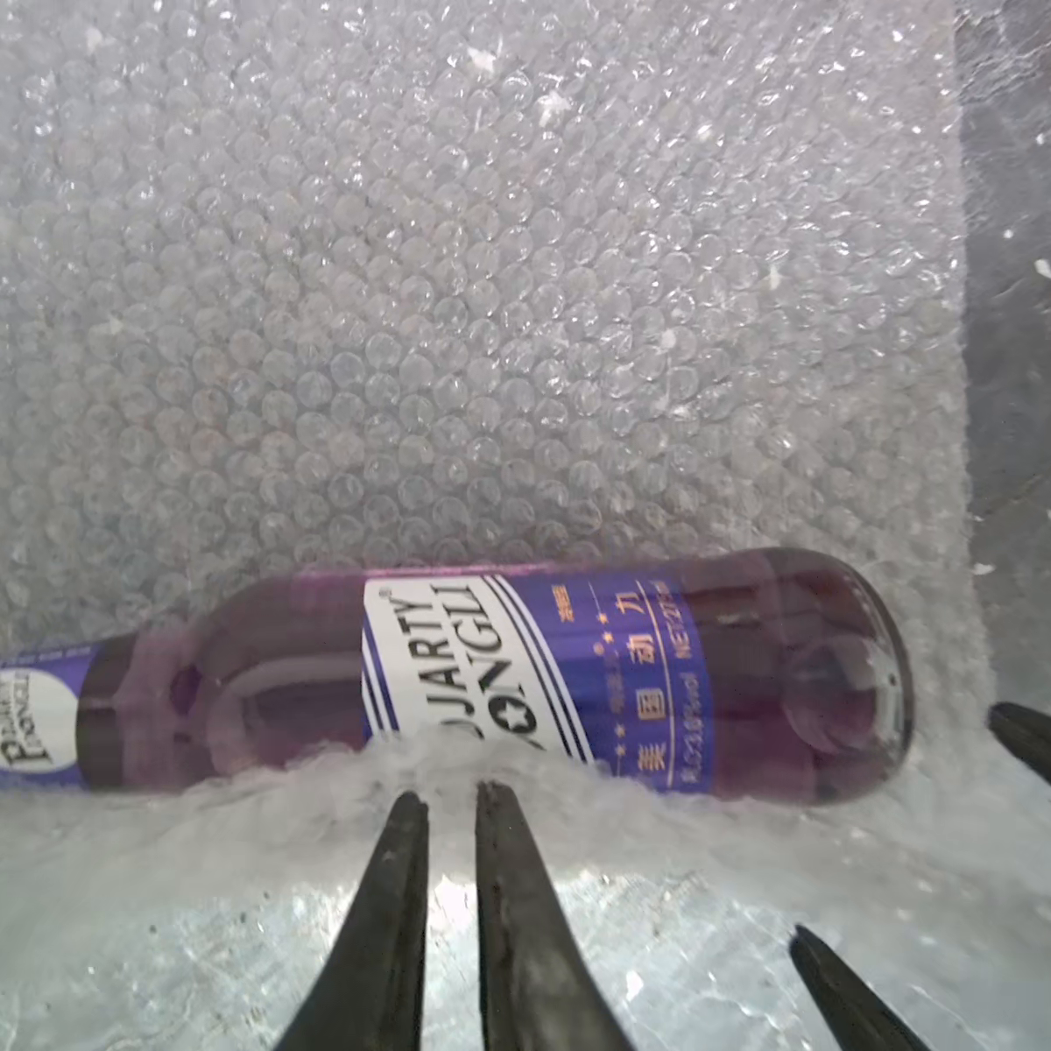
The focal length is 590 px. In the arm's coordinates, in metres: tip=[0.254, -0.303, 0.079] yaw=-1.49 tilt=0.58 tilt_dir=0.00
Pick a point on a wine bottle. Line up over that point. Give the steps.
Wine bottle: pixel (524, 672)
Going straight down, the gripper lands at: (439, 729)
Error right in the picture ≈ 0.013 m
Error up in the picture ≈ 0.024 m
Picture right, in the arm's axes = (cos(yaw), sin(yaw)) = (cos(-1.49), sin(-1.49)) = (0.081, -0.997)
Picture up, in the arm's axes = (-sin(yaw), cos(yaw)) = (0.997, 0.081)
Move = error right × picture right + error up × picture up = 0.013 × (0.081, -0.997) + 0.024 × (0.997, 0.081) = (0.025, -0.011) m
Goal = tip + move = (0.254, -0.303) + (0.025, -0.011) = (0.279, -0.314) m
Distance to move = √(0.025² + (-0.011)²) = 0.027 m
Lined up to begin with (within 0.02 m)? 0.027 ≥ 0.02, so no
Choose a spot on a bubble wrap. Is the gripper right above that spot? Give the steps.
Bubble wrap: pixel (390, 318)
Going straight down, the gripper lands at: (439, 729)
Error right in the picture ≈ -0.014 m
Error up in the picture ≈ 0.108 m
Picture right, in the arm's axes = (cos(yaw), sin(yaw)) = (cos(-1.49), sin(-1.49)) = (0.081, -0.997)
Picture up, in the arm's axes = (-sin(yaw), cos(yaw)) = (0.997, 0.081)
Move = error right × picture right + error up × picture up = -0.014 × (0.081, -0.997) + 0.108 × (0.997, 0.081) = (0.107, 0.023) m
Goal = tip + move = (0.254, -0.303) + (0.107, 0.023) = (0.361, -0.280) m
Distance to move = √(0.107² + 0.023²) = 0.109 m
Lined up (within 0.02 m)? 0.109 ≥ 0.02, so no
